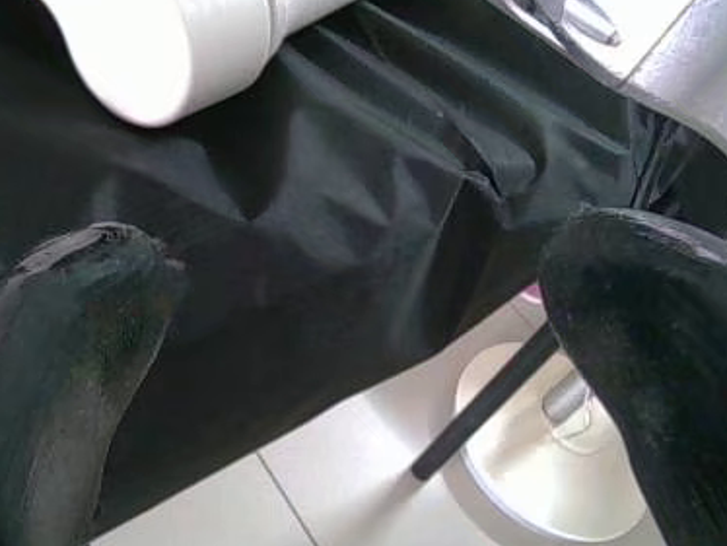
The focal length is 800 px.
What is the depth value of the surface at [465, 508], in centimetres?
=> 93.7
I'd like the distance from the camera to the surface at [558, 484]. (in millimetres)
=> 999
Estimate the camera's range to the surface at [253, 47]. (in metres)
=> 0.249
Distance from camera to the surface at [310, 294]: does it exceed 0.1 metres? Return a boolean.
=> true
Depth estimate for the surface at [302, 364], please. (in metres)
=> 0.230
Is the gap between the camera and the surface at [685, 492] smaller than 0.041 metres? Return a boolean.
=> false
